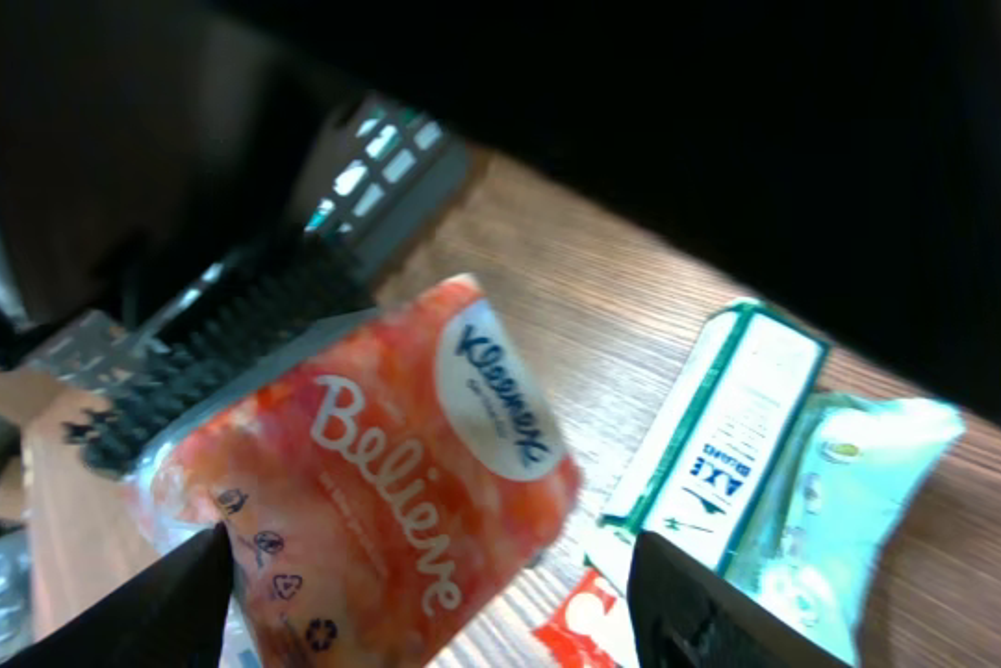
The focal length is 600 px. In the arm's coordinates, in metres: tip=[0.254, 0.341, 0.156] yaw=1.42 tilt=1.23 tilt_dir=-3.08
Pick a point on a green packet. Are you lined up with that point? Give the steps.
Green packet: at (688, 490)
Going straight down, the gripper lands at: (428, 553)
Offset right in the picture ≈ 0.031 m
Offset up in the picture ≈ 0.052 m
Picture right, in the arm's axes = (cos(yaw), sin(yaw)) = (cos(1.42), sin(1.42)) = (0.150, 0.989)
Picture up, in the arm's axes = (-sin(yaw), cos(yaw)) = (-0.989, 0.150)
Move = offset right · picture right + offset up · picture up = 0.031 · (0.150, 0.989) + 0.052 · (-0.989, 0.150) = (-0.047, 0.038) m
Target = tip + move = (0.254, 0.341) + (-0.047, 0.038) = (0.207, 0.379) m
Length of the move = √((-0.047)² + 0.038²) = 0.060 m
Lined up (within 0.02 m)? 0.060 ≥ 0.02, so no
